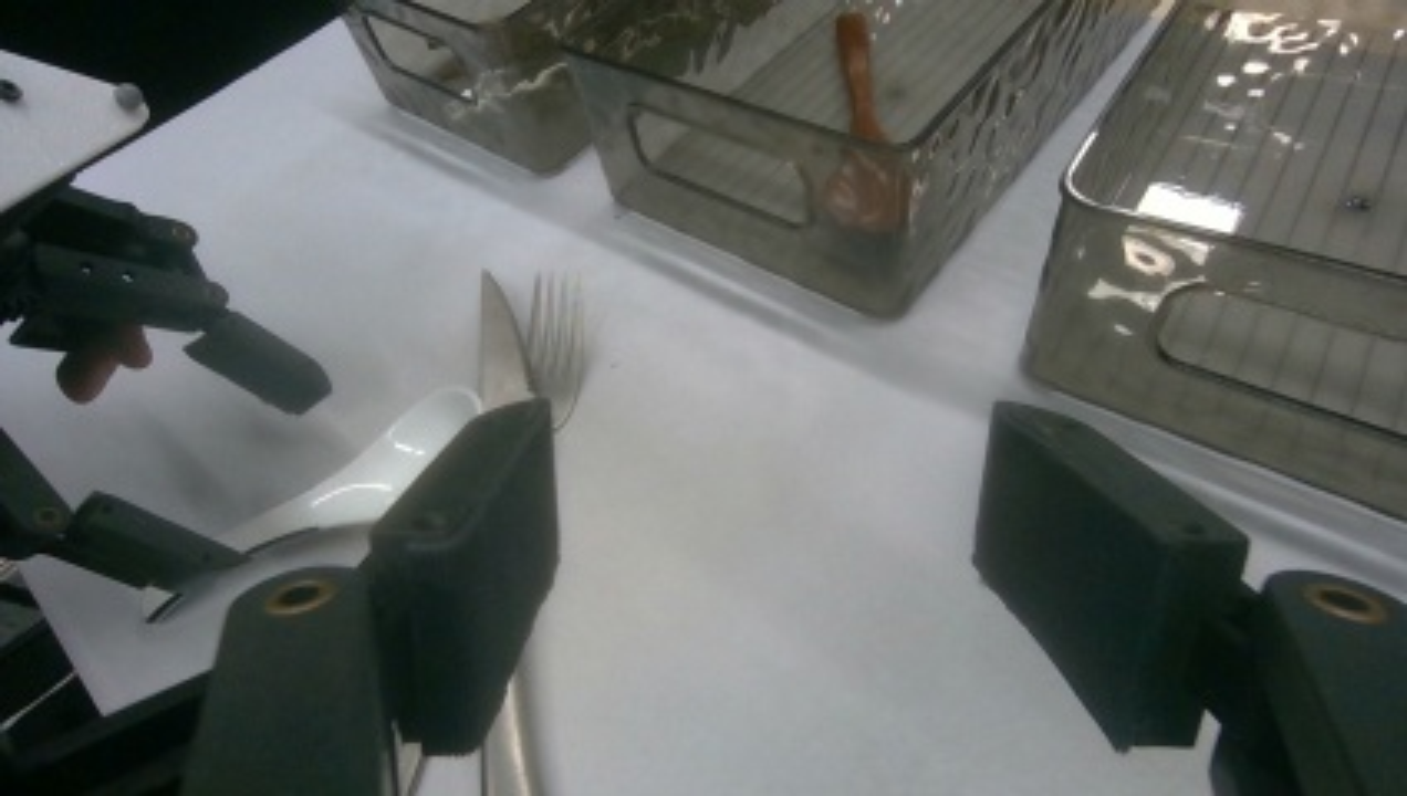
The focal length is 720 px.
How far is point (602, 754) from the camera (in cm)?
19.7
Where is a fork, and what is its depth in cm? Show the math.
Pixel: (559, 313)
Edge pixels: (529, 353), (582, 353)
Apparent size = 582 - 529 = 53 px
True size: about 2.2 cm
Distance from the camera = focal length * true size / apparent size = 720 * 2.2 / 53 = 29.9 cm
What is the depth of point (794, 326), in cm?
27.5
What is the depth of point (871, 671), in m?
0.198
